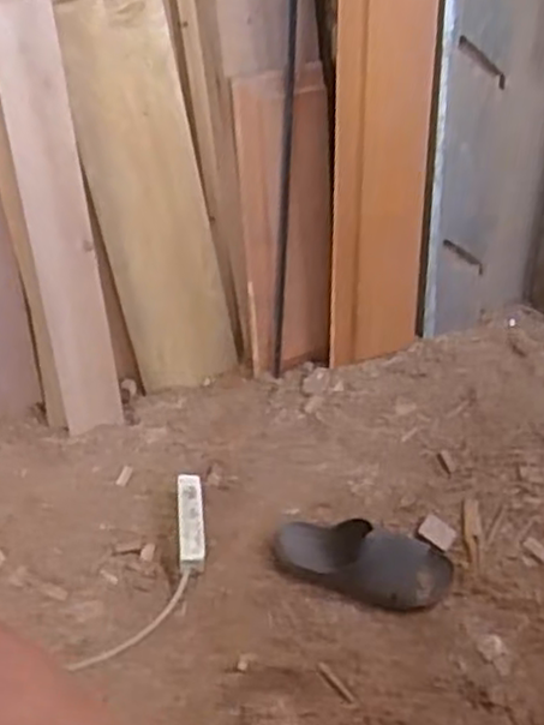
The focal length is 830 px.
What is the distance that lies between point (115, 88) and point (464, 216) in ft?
2.287

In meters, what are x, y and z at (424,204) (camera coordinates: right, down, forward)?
(0.286, -0.300, 1.574)

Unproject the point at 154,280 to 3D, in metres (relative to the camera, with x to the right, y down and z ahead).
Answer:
(-0.226, -0.158, 1.562)

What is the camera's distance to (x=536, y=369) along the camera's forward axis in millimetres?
1719

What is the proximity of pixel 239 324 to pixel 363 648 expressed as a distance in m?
0.628

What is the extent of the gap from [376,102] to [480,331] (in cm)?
54.8

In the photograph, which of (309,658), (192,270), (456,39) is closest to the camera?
(309,658)

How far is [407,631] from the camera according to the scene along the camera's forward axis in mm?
1354

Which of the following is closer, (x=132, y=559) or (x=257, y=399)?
(x=132, y=559)

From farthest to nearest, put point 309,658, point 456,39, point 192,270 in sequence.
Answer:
point 192,270 → point 456,39 → point 309,658

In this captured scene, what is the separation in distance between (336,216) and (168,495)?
596mm

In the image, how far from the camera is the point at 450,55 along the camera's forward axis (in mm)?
1434

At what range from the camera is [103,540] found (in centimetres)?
137.7

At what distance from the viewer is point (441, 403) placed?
5.403ft

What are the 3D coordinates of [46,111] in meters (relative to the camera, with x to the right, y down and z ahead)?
(-0.350, -0.391, 1.232)

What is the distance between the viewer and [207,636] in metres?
1.294

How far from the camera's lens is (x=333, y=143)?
1.490 meters

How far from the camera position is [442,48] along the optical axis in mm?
1434

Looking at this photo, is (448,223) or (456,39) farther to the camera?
(448,223)

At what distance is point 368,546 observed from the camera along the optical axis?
1355 mm

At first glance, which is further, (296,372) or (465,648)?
(296,372)

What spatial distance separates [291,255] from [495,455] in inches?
20.54

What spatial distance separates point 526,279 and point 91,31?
40.25 inches
